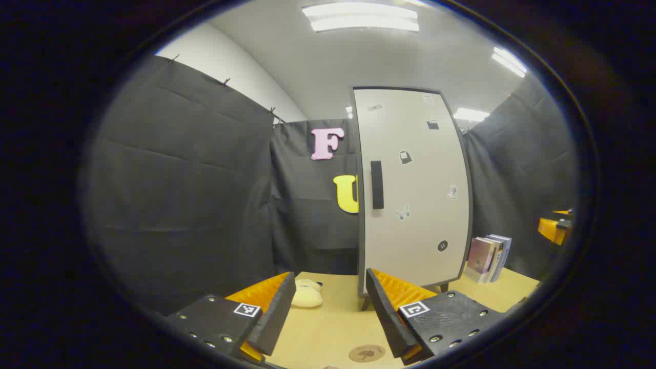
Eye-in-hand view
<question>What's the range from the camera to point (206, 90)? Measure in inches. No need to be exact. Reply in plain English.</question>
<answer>From where the picture was taken, point (206, 90) is about 26 in away.</answer>
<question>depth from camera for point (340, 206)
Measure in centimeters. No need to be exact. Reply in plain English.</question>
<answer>The range from the camera to point (340, 206) is 117 cm.</answer>
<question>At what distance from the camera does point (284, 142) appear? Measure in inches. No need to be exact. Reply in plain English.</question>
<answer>Seen from the camera, point (284, 142) lies at a depth of 55 in.</answer>
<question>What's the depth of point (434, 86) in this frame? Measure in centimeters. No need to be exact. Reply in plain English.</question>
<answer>The estimated depth of point (434, 86) from the camera is 185 cm.</answer>
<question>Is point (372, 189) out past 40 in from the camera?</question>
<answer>No</answer>
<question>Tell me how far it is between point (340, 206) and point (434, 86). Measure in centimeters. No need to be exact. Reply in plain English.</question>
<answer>As the crow flies, point (340, 206) to point (434, 86) is 286 cm.</answer>
